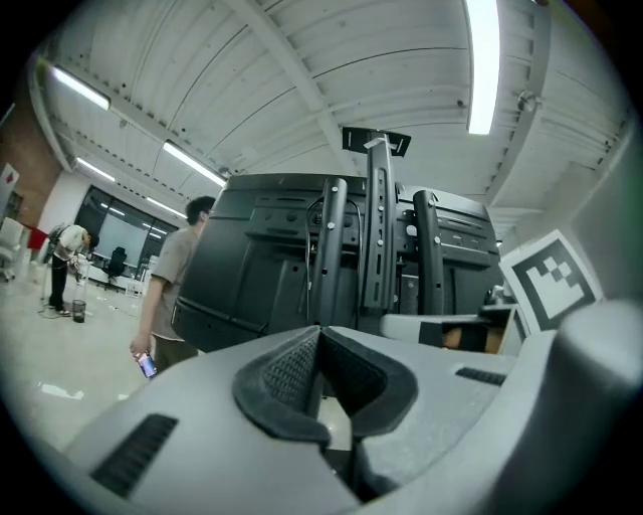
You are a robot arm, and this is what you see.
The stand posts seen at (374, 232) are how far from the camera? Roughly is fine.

Looks like 33 centimetres.

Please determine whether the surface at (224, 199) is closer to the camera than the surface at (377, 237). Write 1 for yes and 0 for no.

0

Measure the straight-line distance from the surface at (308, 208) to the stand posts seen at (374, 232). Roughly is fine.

roughly 17 centimetres

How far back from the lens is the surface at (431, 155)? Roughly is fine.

Somewhere near 141 centimetres.

